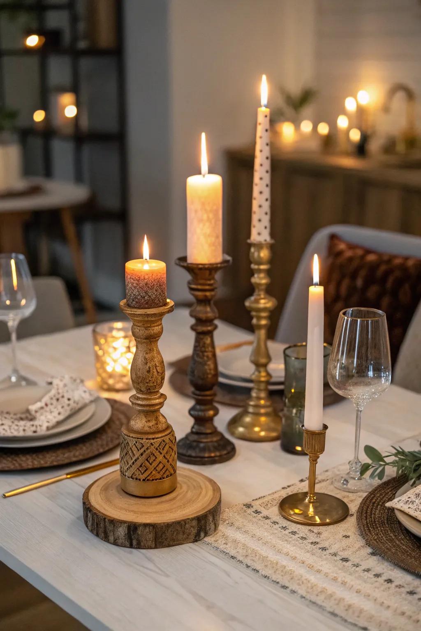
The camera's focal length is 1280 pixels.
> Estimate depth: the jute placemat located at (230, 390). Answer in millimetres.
It's roughly 1747 millimetres from the lens.
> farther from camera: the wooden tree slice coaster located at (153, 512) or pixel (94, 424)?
Farther: pixel (94, 424)
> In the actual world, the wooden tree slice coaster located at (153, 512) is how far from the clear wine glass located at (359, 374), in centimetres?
Best guess: 27.1 centimetres.
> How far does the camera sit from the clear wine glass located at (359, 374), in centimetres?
Looks like 139.3 centimetres.
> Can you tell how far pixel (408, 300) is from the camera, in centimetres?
Depth: 223.4 centimetres.
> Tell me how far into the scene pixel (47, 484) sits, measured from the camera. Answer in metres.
1.453 metres.
